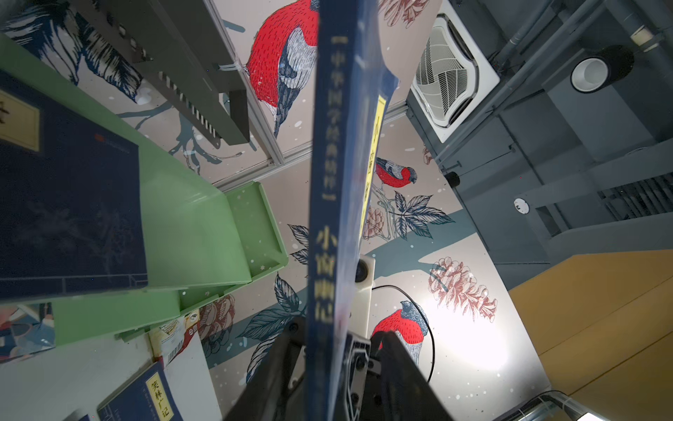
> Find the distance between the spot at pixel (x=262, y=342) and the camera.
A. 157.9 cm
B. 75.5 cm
B. 75.5 cm
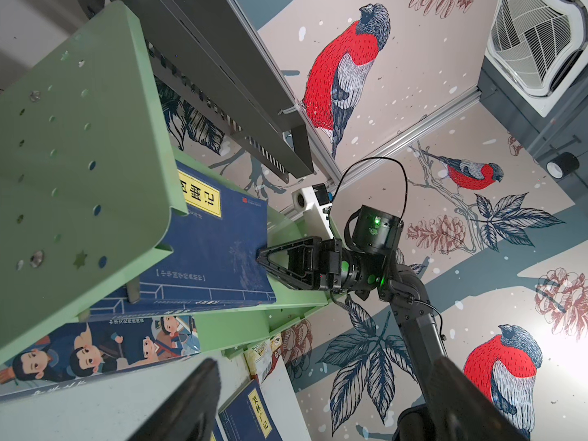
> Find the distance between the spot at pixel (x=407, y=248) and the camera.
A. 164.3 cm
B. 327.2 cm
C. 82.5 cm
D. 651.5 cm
C. 82.5 cm
